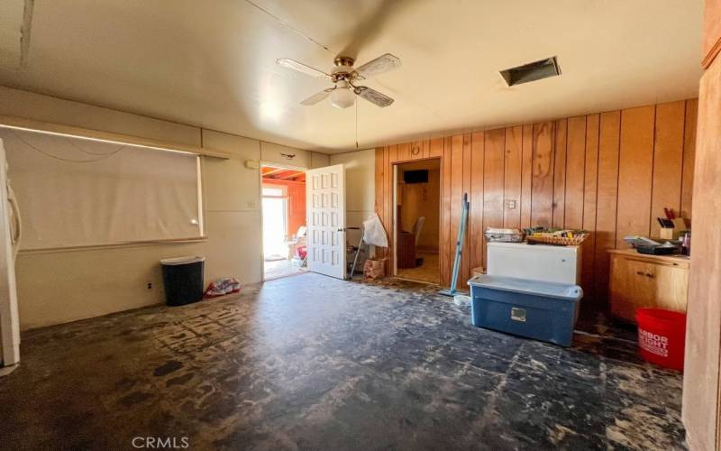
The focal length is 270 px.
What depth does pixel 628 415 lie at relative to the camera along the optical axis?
1.62 m

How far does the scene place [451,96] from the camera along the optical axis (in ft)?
9.37

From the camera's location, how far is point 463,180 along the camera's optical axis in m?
4.29

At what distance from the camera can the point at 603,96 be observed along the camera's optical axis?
2.85 meters

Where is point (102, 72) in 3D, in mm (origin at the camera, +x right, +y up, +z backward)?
(-2250, 1331, -2363)

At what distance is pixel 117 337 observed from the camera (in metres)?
2.67

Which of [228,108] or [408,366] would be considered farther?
[228,108]

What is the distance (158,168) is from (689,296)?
5164 mm

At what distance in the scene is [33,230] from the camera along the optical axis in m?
2.83

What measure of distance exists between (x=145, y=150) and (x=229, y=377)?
3.17 metres

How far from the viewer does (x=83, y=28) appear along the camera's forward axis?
179 centimetres

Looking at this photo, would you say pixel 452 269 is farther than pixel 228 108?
Yes

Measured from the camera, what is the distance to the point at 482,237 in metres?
4.14

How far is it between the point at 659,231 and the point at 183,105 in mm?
5557

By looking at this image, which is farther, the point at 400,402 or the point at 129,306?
the point at 129,306

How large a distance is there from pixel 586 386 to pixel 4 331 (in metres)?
4.36

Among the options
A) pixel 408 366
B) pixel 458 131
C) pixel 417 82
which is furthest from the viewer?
pixel 458 131

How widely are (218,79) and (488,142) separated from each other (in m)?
3.57

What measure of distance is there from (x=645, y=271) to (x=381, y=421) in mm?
2967

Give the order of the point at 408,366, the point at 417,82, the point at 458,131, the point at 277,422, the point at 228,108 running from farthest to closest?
the point at 458,131 → the point at 228,108 → the point at 417,82 → the point at 408,366 → the point at 277,422

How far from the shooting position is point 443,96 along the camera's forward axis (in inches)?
113

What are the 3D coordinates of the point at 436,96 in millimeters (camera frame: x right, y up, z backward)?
(809, 1365, -2883)

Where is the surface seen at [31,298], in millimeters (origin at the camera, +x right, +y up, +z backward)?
(-3428, -755, -2822)
